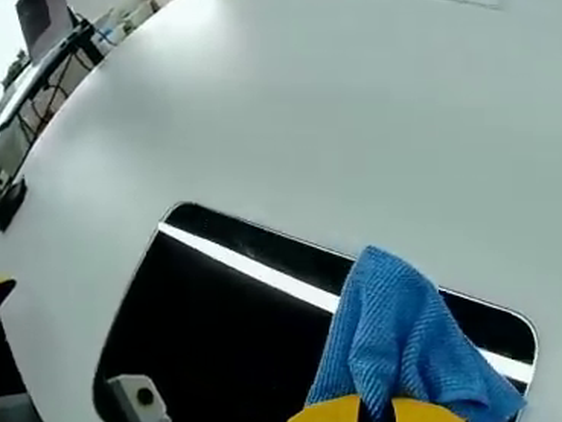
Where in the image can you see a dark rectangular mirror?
(212, 334)

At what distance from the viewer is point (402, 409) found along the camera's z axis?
0.261 ft

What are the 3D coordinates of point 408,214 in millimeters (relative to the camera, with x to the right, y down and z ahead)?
(67, 1, 160)

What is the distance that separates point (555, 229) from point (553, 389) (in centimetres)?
8.7

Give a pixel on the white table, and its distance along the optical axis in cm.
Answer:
(465, 81), 20.4 cm

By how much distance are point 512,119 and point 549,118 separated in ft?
0.107

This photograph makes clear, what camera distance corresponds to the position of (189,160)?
250mm

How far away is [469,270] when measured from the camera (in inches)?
5.22

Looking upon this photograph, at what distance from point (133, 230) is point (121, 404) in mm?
127

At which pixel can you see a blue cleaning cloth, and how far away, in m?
(402, 338), 0.101 m

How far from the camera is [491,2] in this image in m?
0.273

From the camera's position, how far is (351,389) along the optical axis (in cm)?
9.9

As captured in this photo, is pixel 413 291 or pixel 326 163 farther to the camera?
pixel 326 163

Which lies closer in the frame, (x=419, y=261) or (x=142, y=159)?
(x=419, y=261)

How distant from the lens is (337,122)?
0.216 metres

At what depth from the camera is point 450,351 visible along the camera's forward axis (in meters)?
0.095

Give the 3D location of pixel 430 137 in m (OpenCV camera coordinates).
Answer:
(0.091, -0.049, 0.184)

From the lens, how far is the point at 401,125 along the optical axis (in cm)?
19.6

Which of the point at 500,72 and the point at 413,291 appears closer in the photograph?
the point at 413,291

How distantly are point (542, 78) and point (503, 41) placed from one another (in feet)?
0.214
